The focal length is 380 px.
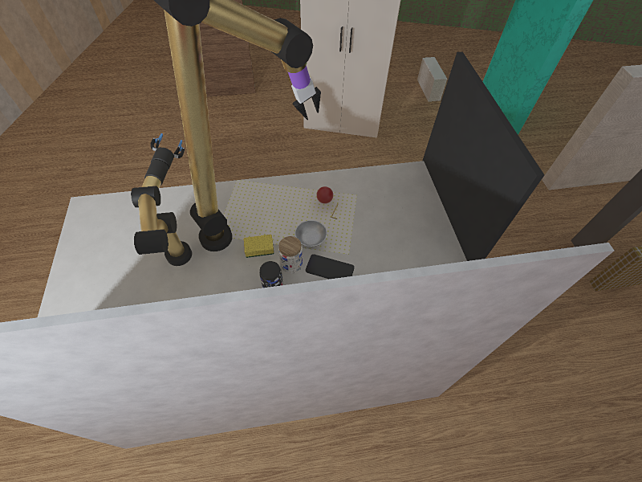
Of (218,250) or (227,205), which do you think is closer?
(218,250)

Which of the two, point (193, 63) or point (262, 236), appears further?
point (262, 236)

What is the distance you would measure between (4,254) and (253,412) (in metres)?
1.914

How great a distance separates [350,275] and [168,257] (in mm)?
627

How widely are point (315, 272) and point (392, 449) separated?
1.000 m

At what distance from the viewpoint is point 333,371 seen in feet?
3.897

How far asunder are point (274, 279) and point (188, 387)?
0.396 meters

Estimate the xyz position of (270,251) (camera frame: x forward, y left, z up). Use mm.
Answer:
(1338, 177, -35)

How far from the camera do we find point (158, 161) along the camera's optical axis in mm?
1302

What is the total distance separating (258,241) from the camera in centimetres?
134.6

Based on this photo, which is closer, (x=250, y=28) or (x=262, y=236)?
(x=250, y=28)

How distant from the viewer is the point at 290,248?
1227 mm

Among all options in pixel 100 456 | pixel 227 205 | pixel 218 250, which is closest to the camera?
pixel 218 250

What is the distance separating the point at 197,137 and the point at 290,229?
1.713ft

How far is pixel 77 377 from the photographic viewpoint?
0.884m

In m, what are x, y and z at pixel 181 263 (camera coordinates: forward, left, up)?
(1.317, 0.484, -0.079)

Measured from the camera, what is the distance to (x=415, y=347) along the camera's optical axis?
1110 millimetres

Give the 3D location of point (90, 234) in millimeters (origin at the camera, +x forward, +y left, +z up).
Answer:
(1397, 850, 25)

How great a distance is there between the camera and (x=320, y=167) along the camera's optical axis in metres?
2.729

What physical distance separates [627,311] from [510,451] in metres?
1.100

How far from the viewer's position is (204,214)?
1.226 m

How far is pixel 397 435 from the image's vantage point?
5.779ft

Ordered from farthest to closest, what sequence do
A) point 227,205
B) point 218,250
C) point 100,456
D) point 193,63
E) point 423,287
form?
point 100,456
point 227,205
point 218,250
point 193,63
point 423,287
